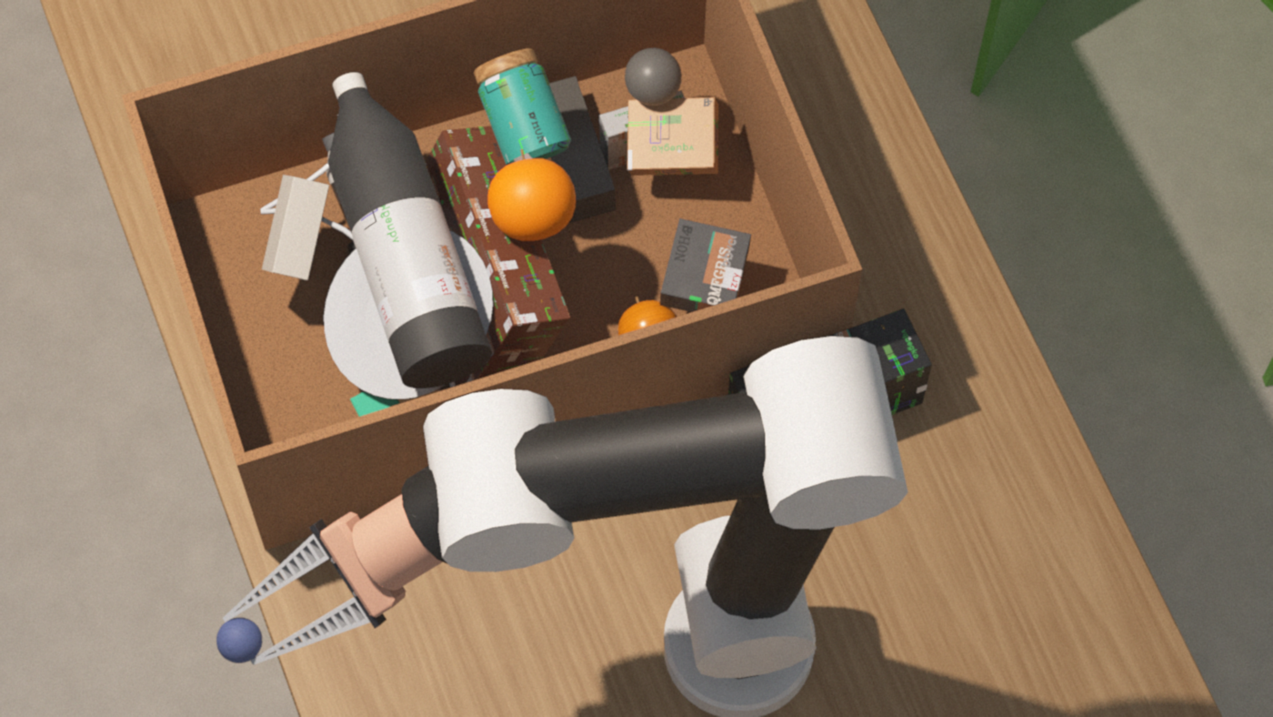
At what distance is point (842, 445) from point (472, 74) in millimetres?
837

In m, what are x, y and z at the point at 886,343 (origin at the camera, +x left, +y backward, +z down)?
(-0.240, -2.750, -0.014)

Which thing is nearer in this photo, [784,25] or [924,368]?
[924,368]

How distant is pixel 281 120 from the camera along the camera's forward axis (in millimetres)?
2838

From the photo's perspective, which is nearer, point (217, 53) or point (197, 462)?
point (217, 53)

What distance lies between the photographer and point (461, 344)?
2.611 m

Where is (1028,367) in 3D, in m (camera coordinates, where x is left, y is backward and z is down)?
(-0.391, -2.846, 0.009)

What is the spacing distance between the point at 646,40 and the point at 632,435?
0.766 metres

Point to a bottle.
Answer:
(404,243)

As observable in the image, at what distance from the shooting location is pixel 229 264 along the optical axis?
9.463 feet

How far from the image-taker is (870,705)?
8.869ft

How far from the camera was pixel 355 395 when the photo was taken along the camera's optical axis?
2827 millimetres

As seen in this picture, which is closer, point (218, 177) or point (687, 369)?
point (687, 369)

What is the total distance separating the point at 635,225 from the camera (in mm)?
2905

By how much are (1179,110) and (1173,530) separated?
62.8 centimetres

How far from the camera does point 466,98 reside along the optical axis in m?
2.925

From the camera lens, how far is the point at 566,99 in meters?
2.910

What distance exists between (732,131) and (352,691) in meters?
0.704
